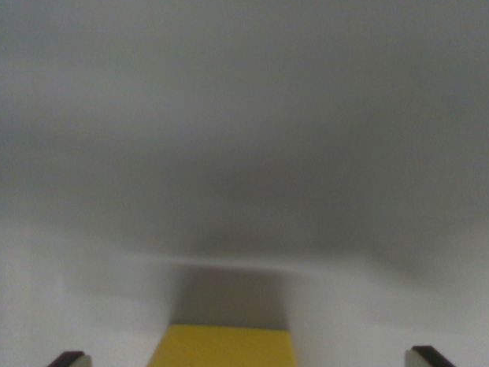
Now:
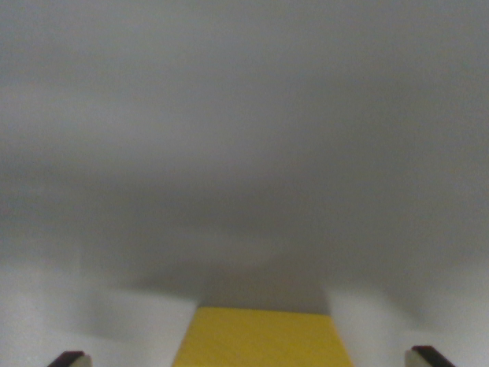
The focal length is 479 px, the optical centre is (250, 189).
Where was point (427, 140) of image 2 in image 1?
[370, 178]
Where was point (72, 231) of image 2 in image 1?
[56, 261]
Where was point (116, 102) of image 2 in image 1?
[94, 146]
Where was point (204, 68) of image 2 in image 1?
[172, 116]
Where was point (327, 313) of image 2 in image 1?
[286, 328]
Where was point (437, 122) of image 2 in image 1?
[378, 162]
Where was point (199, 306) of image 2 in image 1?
[170, 324]
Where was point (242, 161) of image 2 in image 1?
[207, 197]
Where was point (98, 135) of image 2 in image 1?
[78, 175]
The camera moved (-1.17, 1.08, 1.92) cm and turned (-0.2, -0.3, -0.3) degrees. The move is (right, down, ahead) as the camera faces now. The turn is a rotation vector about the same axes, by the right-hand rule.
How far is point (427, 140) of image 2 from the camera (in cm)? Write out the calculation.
Same point in image 1: (370, 178)
Lens distortion: small
With the camera's turn undone = (370, 178) rotated by (0.2, 0.3, 0.3) degrees = (373, 177)
Parallax in x = 373 - 427 = -54 px
Pixels from centre = 373 - 250 = 123 px
Depth = (focal length * move right - pixels from centre * move ahead) / parallax = (479 * (-1.17) - 123 * 1.92) / (-54) = (-560.43 - 236.16) / (-54) = -796.59 / (-54) = 14.8 cm
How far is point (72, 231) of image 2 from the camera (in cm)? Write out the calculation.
Same point in image 1: (56, 261)
Lens distortion: small
With the camera's turn undone = (56, 261) rotated by (0.2, 0.3, 0.3) degrees = (59, 258)
Parallax in y = 258 - 231 = 27 px
Pixels from centre = 258 - 189 = 69 px
Depth = (focal length * move down - pixels from centre * move ahead) / parallax = (479 * 1.08 - 69 * 1.92) / 27 = (517.32 - 132.48) / 27 = 384.84 / 27 = 14.3 cm
